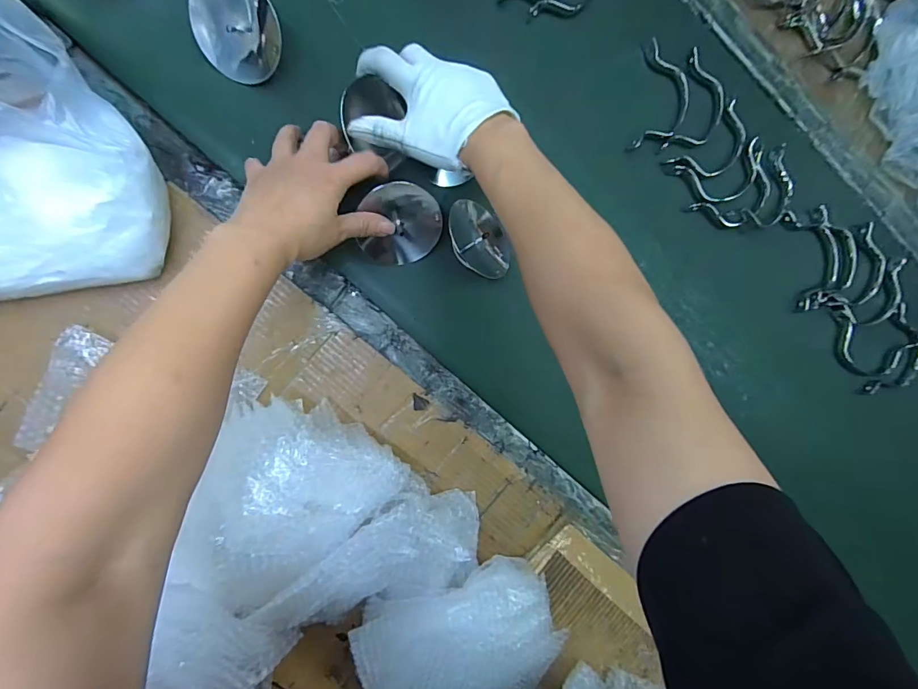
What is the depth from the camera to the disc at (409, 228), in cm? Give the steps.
Edges: (357, 210), (441, 210)
True size parallel to the image plane ≈ 8.2 cm
Apparent size = 441 - 357 = 84 px
Focal length ≈ 430 px
Depth = focal length * true size / apparent size = 430 * 8.2 / 84 = 42.0 cm
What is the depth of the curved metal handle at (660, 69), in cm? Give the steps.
Edges: (653, 37), (636, 149)
True size parallel to the image plane ≈ 12.8 cm
Apparent size = sqrt((653 - 636)^2 + (149 - 37)^2) = 113 px
Depth = focal length * true size / apparent size = 430 * 12.8 / 113 = 48.7 cm
